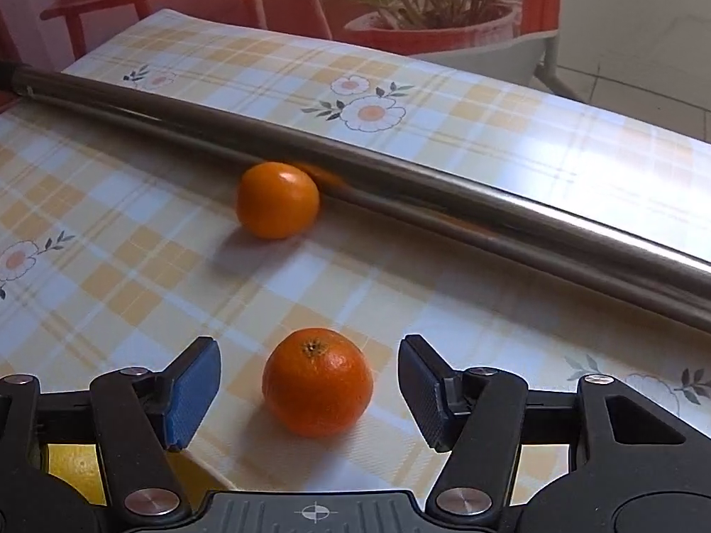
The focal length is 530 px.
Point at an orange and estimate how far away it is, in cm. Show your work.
Pixel: (316, 377)
Edges: (279, 344), (355, 421)
Apparent size = √((355 - 279)² + (421 - 344)²) = 108 px
Actual size ≈ 3.7 cm
Depth = focal length × actual size / apparent size = 530 × 3.7 / 108 = 18.2 cm
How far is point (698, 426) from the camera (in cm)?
15.0
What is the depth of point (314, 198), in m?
0.24
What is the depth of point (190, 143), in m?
0.30
